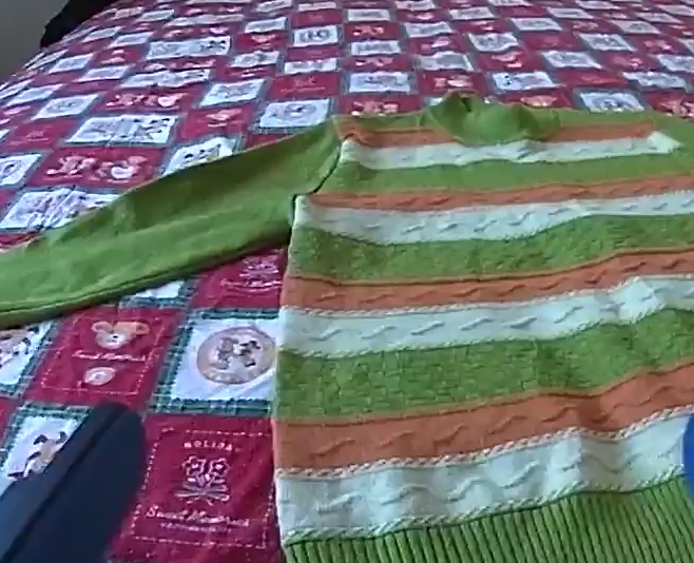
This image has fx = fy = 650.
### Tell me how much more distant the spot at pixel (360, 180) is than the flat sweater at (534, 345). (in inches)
The spot at pixel (360, 180) sits 7.4 inches further back.

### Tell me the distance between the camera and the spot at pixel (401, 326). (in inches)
Roughly 16.0 inches.

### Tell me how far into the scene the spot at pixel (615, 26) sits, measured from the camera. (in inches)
About 39.0 inches.

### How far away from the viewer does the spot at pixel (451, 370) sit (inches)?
The depth is 14.7 inches.

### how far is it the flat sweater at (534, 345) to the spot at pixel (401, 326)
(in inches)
It's about 3.3 inches.

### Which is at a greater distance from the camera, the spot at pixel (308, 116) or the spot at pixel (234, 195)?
The spot at pixel (308, 116) is further away.

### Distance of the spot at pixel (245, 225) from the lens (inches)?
Maybe 20.4 inches.

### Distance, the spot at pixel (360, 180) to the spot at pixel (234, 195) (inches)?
Approximately 4.5 inches.

